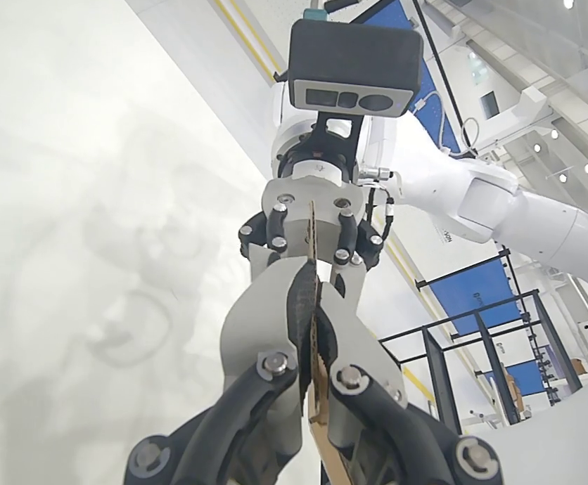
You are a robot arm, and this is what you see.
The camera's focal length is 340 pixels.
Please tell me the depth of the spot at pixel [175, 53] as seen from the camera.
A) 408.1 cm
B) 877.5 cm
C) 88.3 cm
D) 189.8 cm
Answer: D)
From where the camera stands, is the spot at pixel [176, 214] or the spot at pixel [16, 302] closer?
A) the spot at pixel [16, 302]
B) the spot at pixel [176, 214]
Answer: A)
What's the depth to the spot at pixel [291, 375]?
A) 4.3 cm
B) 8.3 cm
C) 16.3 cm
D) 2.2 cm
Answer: B)
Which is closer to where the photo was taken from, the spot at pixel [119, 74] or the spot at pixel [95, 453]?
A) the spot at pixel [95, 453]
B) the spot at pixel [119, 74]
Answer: A)
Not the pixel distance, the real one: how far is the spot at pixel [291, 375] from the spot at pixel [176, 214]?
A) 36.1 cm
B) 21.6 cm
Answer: A)
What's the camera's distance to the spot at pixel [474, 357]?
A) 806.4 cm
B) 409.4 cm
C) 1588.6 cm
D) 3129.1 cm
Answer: B)
